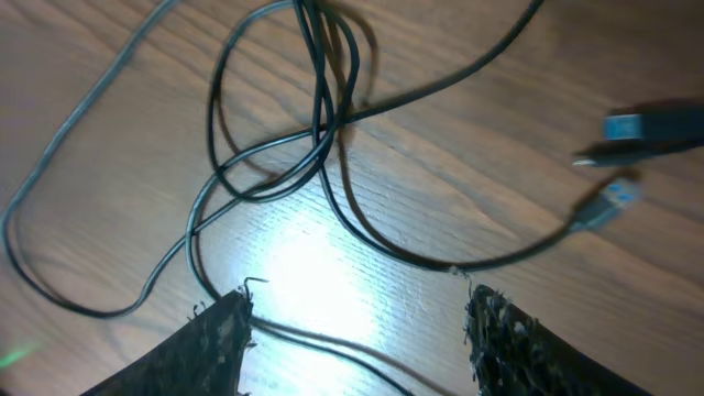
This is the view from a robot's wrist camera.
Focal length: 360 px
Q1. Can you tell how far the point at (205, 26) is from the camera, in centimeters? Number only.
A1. 23.0

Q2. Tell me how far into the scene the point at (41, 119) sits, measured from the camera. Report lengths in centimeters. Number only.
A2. 28.0

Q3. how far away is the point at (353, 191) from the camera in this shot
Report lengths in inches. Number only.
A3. 9.0

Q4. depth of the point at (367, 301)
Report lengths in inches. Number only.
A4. 9.5

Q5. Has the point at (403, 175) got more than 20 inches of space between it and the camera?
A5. no

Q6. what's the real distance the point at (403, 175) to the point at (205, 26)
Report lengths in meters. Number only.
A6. 0.160

